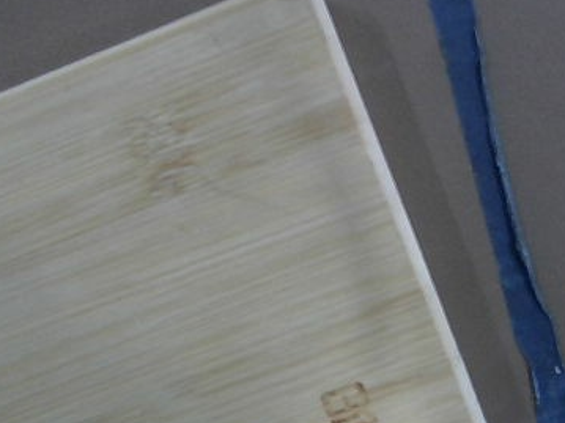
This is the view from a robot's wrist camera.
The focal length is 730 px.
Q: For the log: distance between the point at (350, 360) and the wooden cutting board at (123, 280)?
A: approx 2.1 inches
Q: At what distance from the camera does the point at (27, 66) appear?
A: 6.7 inches.
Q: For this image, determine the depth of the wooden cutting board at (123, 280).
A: The depth is 6.4 inches.
